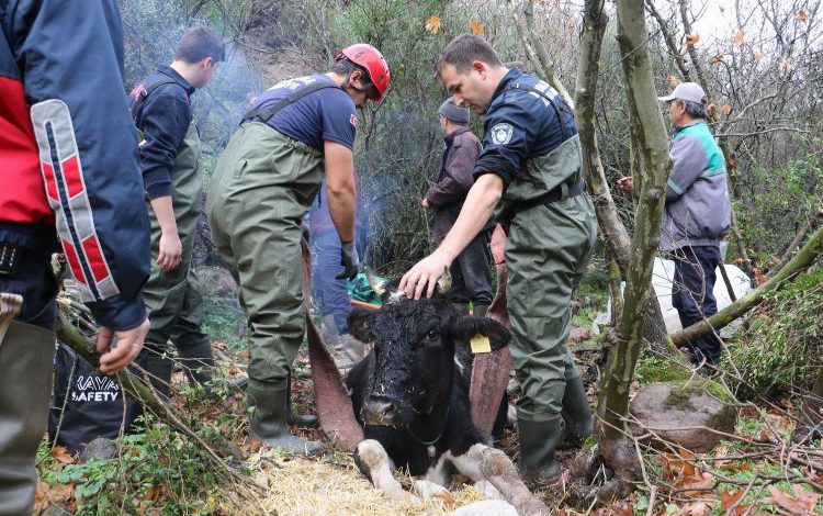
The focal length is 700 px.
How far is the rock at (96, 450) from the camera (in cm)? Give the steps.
Edge pixels: (79, 455), (117, 450)
True size ~ 23.0 cm
Apparent size = sqrt((117 - 79)**2 + (455 - 450)**2) = 38 px
Distance from the camera = focal length * true size / apparent size = 700 * 23.0 / 38 = 423.7 cm
